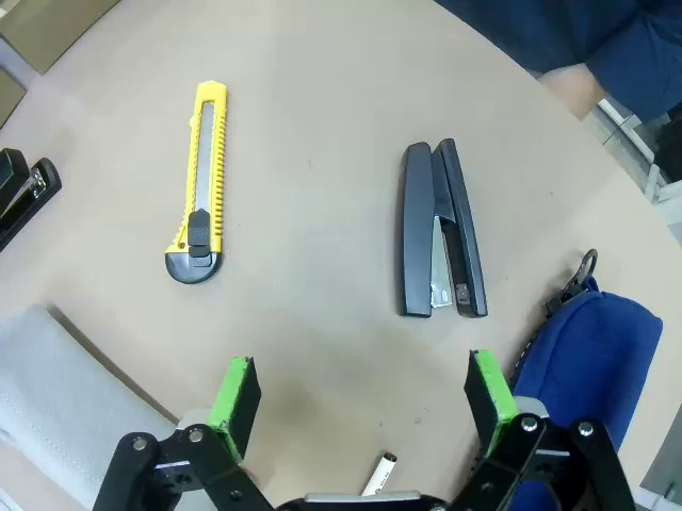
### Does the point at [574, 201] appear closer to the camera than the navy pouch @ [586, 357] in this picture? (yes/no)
No.

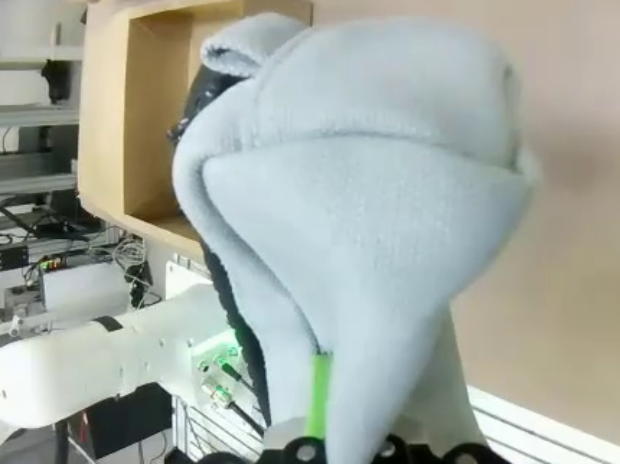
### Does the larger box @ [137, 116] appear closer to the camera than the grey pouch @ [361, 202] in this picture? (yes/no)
No.

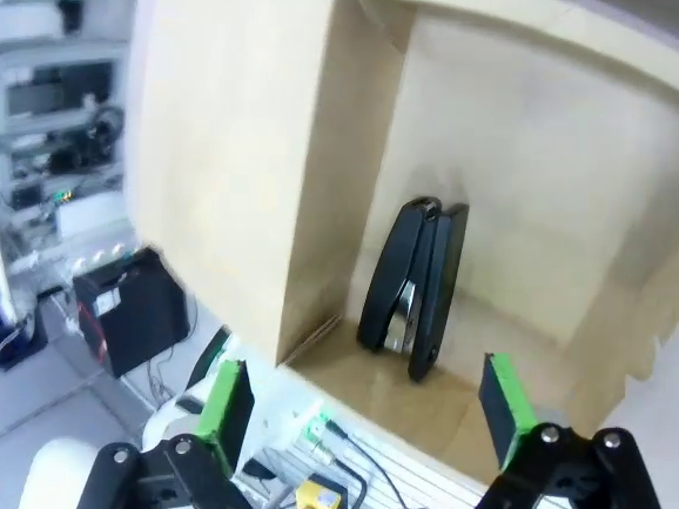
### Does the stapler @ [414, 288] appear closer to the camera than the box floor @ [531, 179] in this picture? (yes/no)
No.

